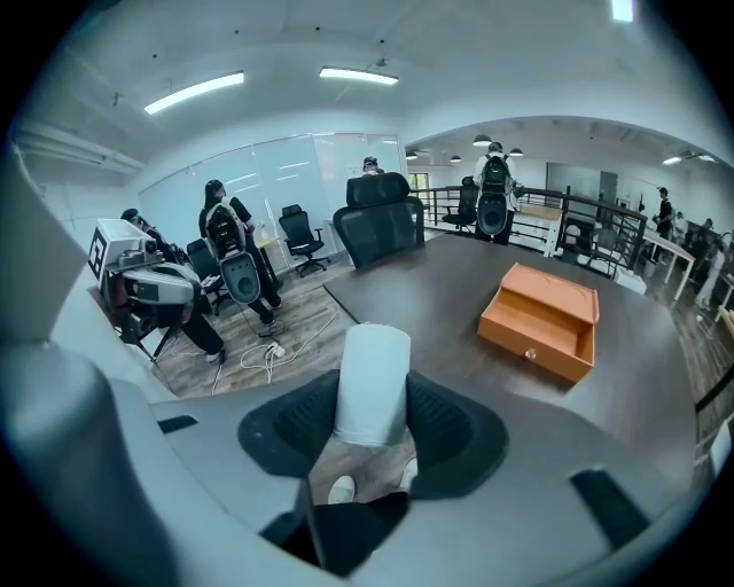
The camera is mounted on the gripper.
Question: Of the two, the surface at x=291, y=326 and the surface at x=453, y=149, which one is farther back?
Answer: the surface at x=453, y=149

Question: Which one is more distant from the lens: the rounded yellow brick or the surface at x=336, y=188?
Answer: I'd need a view that shows the rounded yellow brick, and this one doesn't.

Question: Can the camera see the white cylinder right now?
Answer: yes

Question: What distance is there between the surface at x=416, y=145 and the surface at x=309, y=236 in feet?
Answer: 12.2 ft

